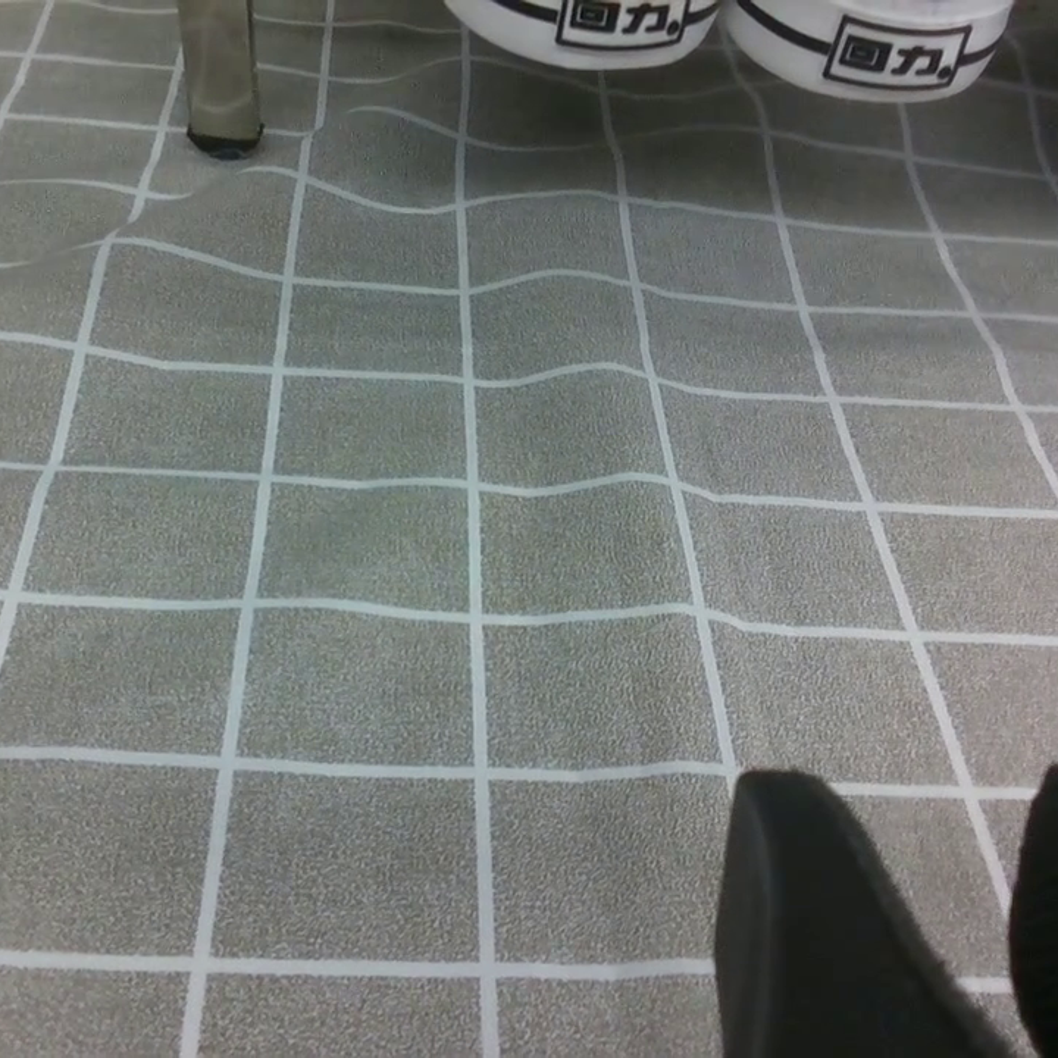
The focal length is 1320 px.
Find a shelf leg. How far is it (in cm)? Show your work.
Position in the image: (219, 74)
Endpoints: (184, 81), (257, 75)
Apparent size = √((257 - 184)² + (81 - 75)²) = 73 px
True size ≈ 2.3 cm
Distance from the camera = focal length · true size / apparent size = 1320 · 2.3 / 73 = 41.6 cm
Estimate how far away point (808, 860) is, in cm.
9.9
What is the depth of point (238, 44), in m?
0.411
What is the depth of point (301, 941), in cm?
23.8
